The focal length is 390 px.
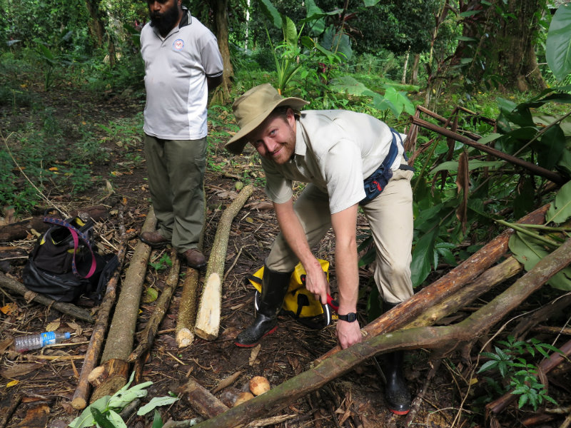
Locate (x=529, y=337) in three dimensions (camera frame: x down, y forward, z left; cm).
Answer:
(78, 245, -153)

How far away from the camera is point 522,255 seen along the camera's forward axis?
7.25ft

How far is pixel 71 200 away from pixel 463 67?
460cm

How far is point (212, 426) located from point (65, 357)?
5.79 feet

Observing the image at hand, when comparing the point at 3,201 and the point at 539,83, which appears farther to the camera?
the point at 539,83

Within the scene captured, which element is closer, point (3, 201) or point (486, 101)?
point (3, 201)

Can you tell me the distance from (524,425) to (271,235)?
271cm

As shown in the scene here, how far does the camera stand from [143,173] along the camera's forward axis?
527cm

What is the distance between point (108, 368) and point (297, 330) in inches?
51.1

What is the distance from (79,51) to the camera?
419 inches

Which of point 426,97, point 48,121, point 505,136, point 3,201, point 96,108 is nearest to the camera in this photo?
point 505,136

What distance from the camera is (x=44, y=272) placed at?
2.89m

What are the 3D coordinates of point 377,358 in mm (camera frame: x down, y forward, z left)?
(965, 2611, -617)

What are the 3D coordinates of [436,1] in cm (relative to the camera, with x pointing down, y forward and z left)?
(-660, 1217, -470)

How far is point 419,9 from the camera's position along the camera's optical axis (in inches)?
487

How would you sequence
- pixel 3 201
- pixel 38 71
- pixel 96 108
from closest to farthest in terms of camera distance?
pixel 3 201, pixel 96 108, pixel 38 71

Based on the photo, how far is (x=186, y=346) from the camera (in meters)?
2.75

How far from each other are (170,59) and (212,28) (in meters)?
5.08

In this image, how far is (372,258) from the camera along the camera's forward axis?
9.55 ft

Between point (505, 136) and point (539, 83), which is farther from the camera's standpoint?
point (539, 83)

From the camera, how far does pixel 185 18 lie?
10.5 ft

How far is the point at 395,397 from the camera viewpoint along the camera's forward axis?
229 cm

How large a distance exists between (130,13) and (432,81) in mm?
8782
